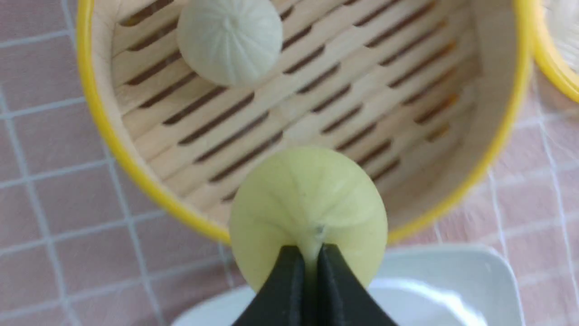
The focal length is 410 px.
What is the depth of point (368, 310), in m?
0.082
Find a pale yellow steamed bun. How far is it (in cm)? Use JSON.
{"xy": [307, 199], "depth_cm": 12.3}
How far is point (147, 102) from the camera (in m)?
0.218
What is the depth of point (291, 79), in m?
0.225
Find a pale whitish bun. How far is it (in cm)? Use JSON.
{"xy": [230, 41], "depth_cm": 20.6}
